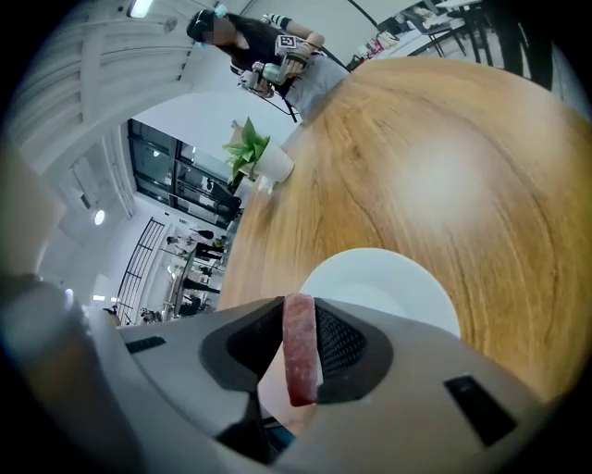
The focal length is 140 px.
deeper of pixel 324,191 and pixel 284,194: pixel 284,194
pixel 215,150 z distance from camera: 2708 mm
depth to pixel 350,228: 153 mm
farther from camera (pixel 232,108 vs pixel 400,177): pixel 232,108
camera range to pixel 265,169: 361 mm
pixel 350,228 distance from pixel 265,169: 306 mm
